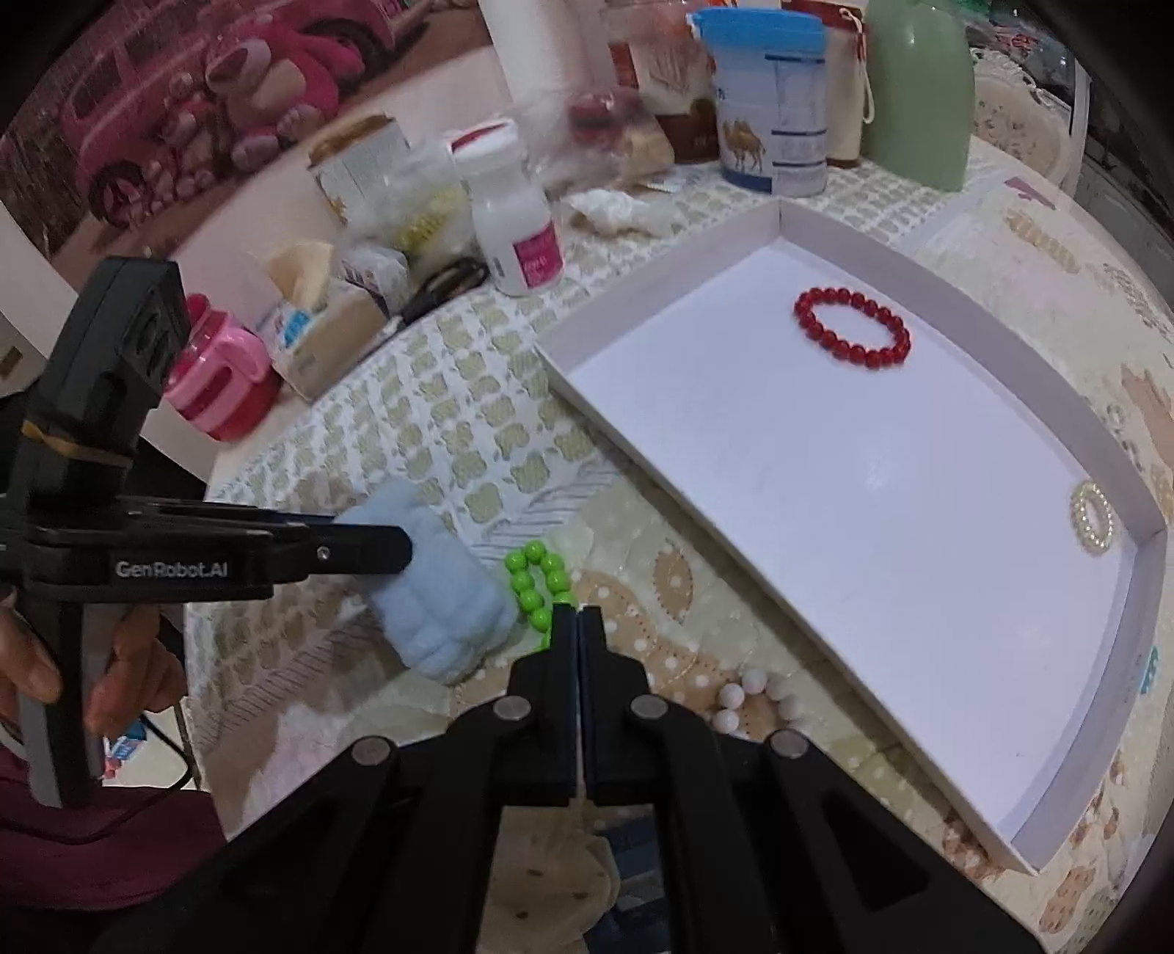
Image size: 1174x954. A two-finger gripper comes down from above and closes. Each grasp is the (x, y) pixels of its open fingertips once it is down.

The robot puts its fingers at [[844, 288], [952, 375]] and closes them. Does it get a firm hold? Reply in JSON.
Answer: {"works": false, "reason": "slips"}

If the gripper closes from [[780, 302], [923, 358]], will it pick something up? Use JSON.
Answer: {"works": true}

